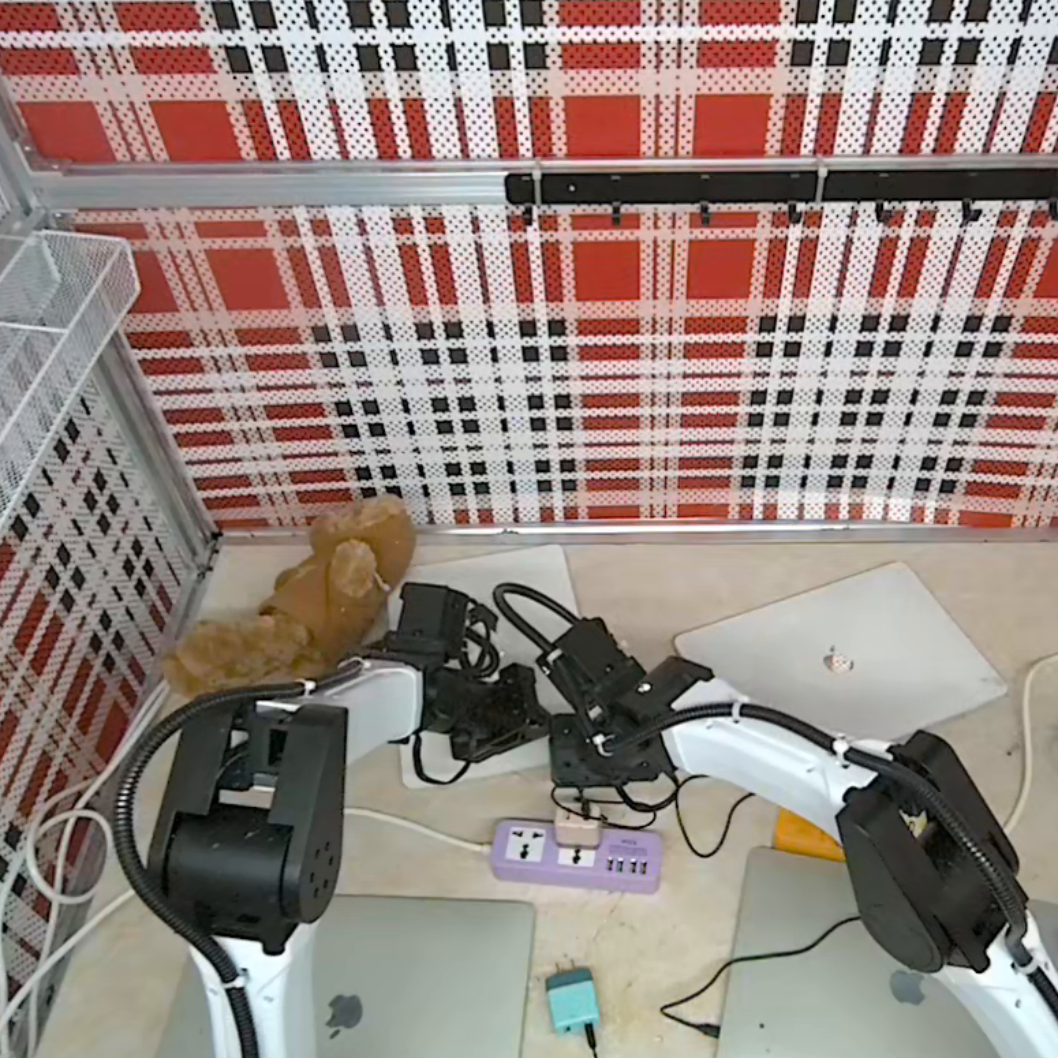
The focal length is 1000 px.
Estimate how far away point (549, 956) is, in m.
0.904
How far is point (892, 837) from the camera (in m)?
0.600
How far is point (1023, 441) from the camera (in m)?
1.192
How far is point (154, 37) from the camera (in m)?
0.832
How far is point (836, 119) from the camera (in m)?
0.889
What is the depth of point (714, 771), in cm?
72.4
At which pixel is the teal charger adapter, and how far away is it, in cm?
(574, 1004), 85.3 cm
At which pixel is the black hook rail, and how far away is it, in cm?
(759, 183), 89.7 cm
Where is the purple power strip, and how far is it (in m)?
(524, 849), 0.936 m
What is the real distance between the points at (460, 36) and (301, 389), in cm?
42.9
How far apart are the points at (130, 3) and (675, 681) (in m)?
0.702
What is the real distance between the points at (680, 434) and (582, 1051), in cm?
69.7
